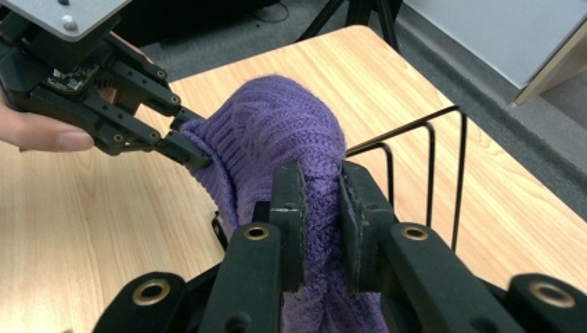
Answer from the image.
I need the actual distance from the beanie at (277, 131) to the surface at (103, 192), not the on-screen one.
292 mm.
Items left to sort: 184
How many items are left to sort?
184 items
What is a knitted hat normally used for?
Keeping the head warm
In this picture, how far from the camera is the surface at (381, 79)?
446 mm.
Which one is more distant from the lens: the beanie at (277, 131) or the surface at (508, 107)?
The surface at (508, 107).
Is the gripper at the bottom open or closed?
It is closed on something.
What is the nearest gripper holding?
Purple knitted fabric
